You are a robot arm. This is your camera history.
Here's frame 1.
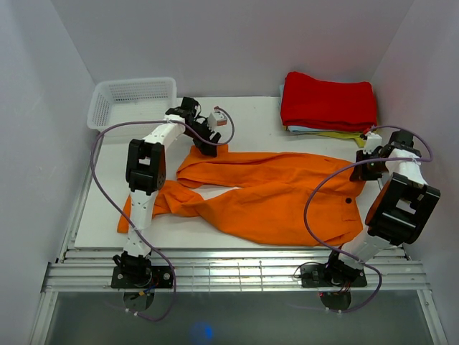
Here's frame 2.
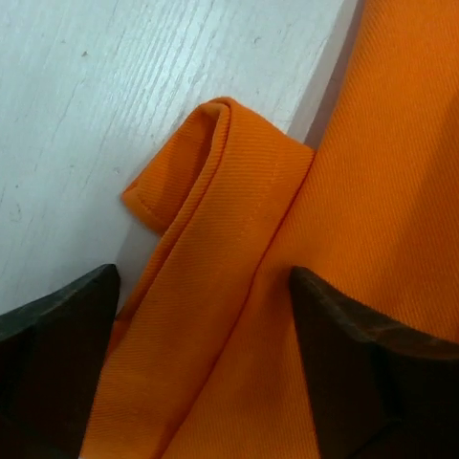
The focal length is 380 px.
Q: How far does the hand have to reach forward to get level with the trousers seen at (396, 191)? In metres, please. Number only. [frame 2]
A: 0.023
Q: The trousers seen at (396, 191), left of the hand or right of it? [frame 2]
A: right
